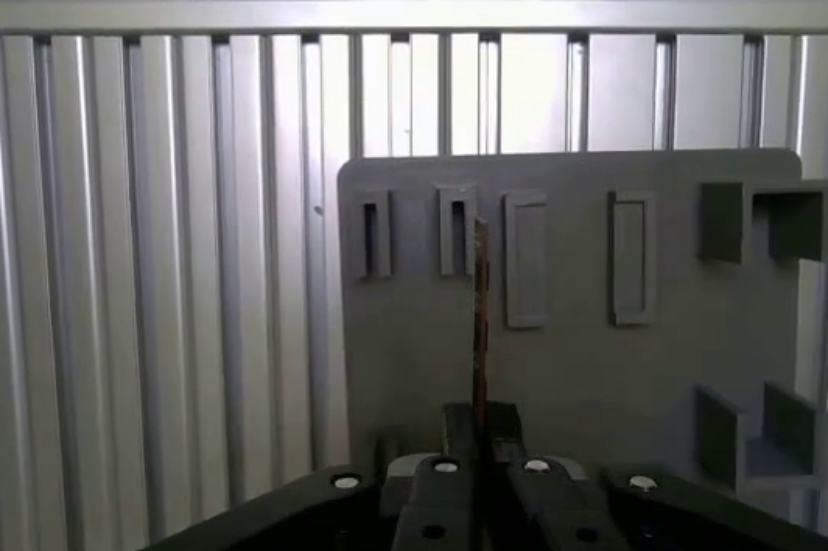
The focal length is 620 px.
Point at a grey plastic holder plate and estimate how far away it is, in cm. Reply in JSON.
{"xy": [643, 301], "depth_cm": 26.7}
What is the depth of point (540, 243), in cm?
26.5
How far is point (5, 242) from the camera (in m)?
0.280
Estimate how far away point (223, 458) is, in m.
0.289
